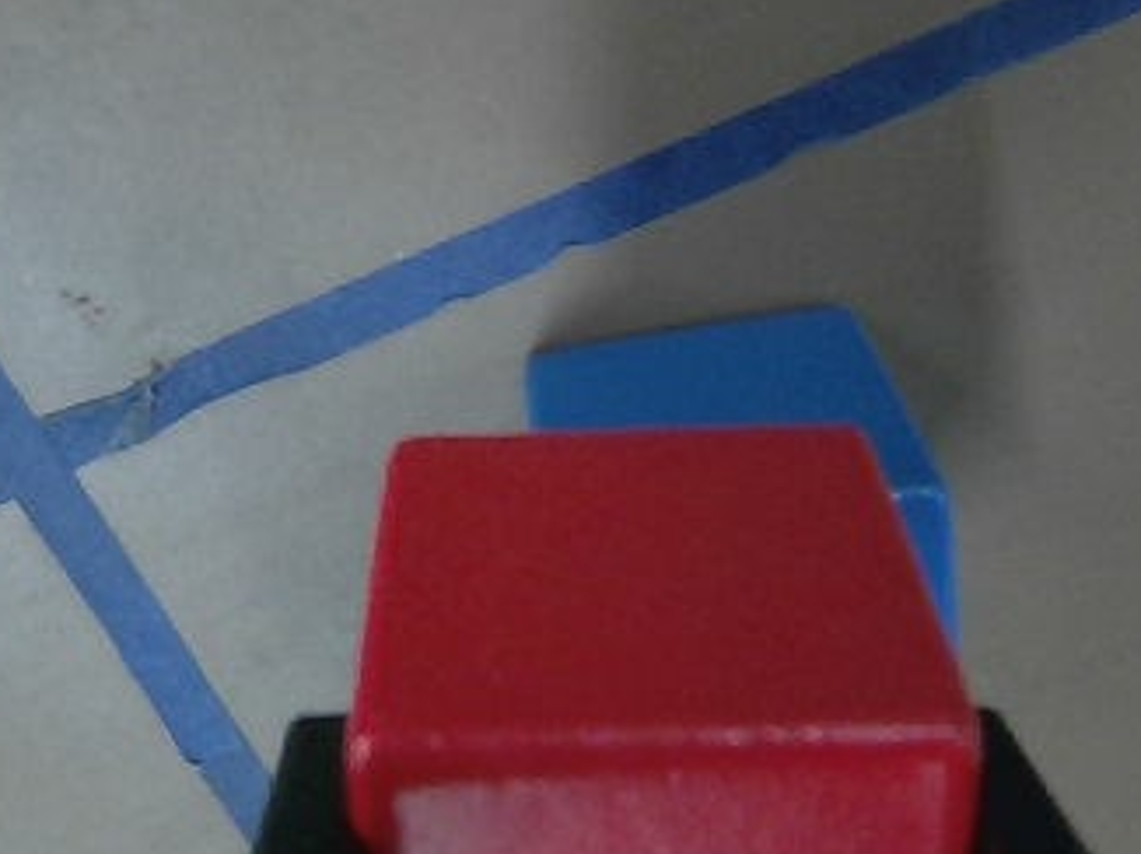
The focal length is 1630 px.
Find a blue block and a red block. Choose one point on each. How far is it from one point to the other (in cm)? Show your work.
Blue block: pixel (782, 369), depth ≈ 22.5 cm
Red block: pixel (666, 740), depth ≈ 12.5 cm
Difference across the image ≈ 3.1 cm
Depth difference = 22.5 − 12.5 = 10.0 cm
Distance = √(difference across the image² + depth difference²) = √(3.1² + 10.0²) = 10.5 cm
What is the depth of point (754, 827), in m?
0.13
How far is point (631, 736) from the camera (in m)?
0.12
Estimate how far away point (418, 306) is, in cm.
23.4
